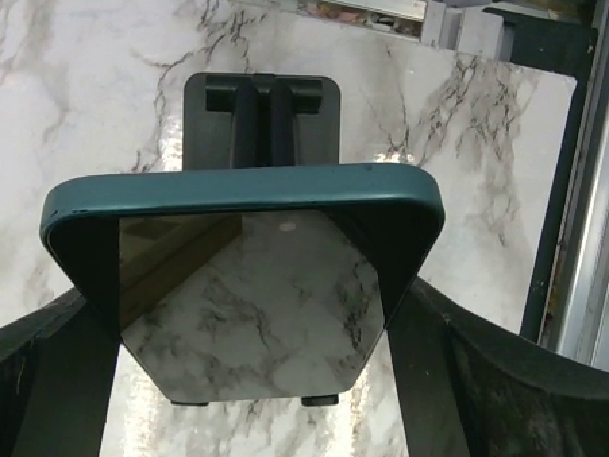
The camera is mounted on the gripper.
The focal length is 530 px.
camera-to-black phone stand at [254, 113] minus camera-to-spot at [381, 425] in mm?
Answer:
Approx. -55 mm
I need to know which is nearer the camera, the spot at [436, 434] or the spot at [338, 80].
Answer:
The spot at [436, 434]
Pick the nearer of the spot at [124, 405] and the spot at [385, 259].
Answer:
The spot at [385, 259]
